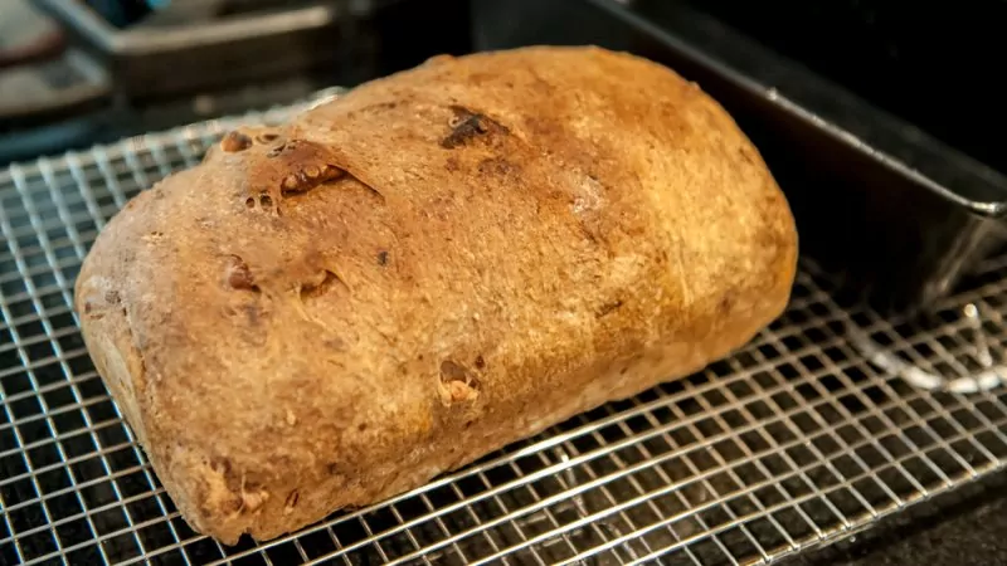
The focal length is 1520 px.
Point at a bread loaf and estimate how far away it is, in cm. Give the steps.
Location: (428, 278)
Endpoints: (106, 379), (765, 167)
Apparent span = sqrt((765 - 106)**2 + (379 - 167)**2) = 692 px
Real span ~ 20.0 cm
Depth = focal length * real span / apparent span = 1520 * 20.0 / 692 = 43.9 cm
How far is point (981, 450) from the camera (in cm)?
48.1
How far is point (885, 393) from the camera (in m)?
0.503
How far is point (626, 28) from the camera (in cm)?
55.9
